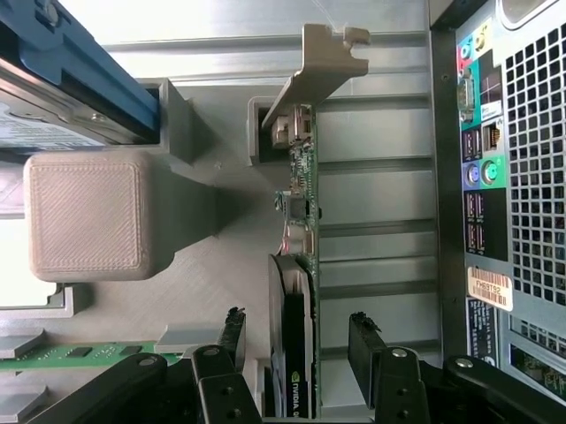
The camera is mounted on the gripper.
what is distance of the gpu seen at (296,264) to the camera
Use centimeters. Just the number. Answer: 14.5
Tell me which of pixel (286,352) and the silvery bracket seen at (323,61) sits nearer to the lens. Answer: silvery bracket seen at (323,61)
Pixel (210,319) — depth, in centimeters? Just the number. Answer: 21.7
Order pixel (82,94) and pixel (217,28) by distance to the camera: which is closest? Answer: pixel (82,94)
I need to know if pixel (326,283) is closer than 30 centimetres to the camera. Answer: Yes
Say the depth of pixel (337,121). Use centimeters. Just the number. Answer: 21.9
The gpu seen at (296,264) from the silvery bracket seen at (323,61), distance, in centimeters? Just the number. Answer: 8.1
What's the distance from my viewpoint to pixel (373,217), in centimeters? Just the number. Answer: 22.2
